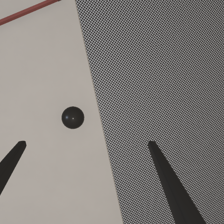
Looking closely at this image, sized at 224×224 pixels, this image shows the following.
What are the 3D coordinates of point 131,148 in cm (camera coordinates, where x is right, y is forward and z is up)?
(13.0, 121.0, -24.7)

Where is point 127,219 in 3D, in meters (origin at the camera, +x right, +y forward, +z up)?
(0.106, 1.224, -0.744)

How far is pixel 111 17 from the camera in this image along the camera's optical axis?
1.145 meters

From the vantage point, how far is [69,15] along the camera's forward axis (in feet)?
1.033

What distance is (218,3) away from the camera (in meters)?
1.319

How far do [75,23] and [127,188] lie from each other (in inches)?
44.98

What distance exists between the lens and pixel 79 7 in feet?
3.592

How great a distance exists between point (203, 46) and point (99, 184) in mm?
1322

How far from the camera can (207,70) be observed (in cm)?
131.9

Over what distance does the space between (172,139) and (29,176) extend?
1.132 metres

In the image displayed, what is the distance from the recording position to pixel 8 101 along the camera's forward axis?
29.6 centimetres

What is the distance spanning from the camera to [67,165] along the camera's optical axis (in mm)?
324

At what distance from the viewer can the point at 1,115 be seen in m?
0.294

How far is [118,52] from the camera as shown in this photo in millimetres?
1165

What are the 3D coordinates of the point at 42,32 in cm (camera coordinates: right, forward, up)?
(-12.5, 30.5, 14.4)

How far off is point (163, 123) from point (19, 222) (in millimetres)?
1090
